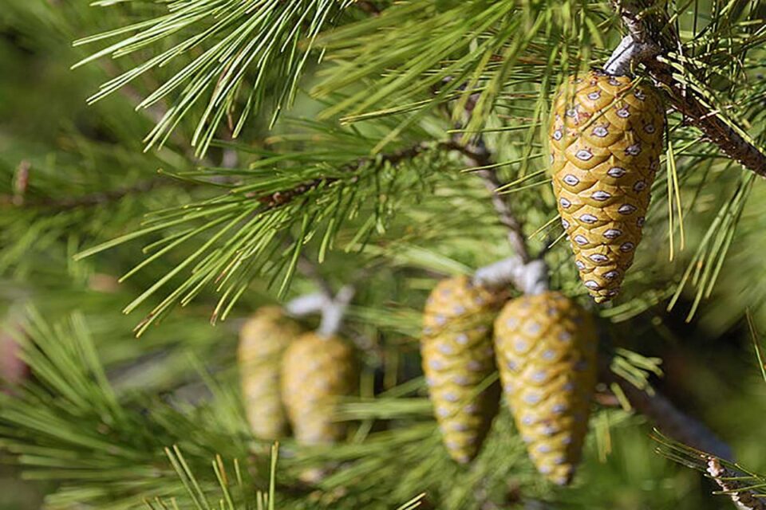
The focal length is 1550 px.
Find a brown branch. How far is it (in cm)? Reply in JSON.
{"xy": [346, 168], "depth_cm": 69.3}
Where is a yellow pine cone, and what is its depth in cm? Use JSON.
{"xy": [604, 171], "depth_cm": 56.8}
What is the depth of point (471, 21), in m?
0.534
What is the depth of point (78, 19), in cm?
92.4
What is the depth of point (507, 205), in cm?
75.6
